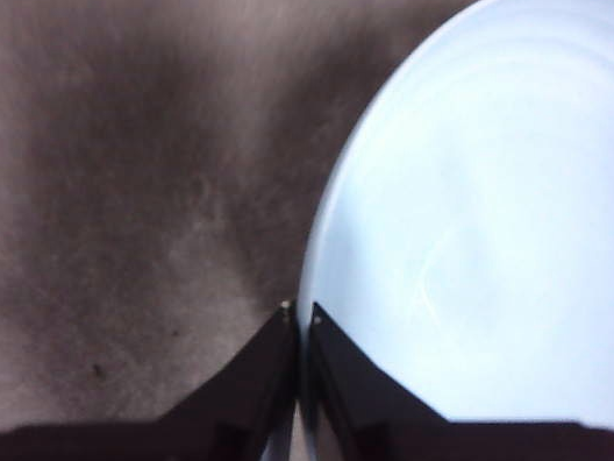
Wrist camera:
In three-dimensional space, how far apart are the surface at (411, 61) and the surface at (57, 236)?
140 millimeters.

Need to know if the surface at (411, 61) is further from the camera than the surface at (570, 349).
No.

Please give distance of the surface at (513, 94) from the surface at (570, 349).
93 millimeters.

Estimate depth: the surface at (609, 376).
198 millimeters.

